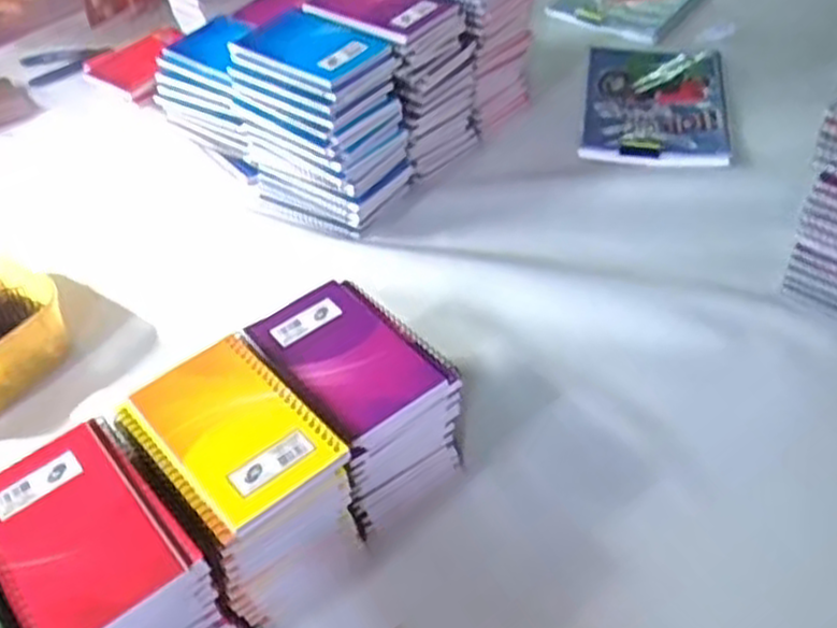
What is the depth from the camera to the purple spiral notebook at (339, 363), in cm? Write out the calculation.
Edge pixels: (290, 302), (406, 417)
True size across the line of sight ≈ 11.2 cm
Apparent size = √((406 - 290)² + (417 - 302)²) = 163 px
Focal length ≈ 840 px
Depth = focal length × true size / apparent size = 840 × 11.2 / 163 = 57.7 cm
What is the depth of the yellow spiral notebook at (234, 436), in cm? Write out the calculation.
Edge pixels: (218, 343), (344, 493)
True size across the line of sight ≈ 12.1 cm
Apparent size = √((344 - 218)² + (493 - 343)²) = 196 px
Depth = focal length × true size / apparent size = 840 × 12.1 / 196 = 51.9 cm
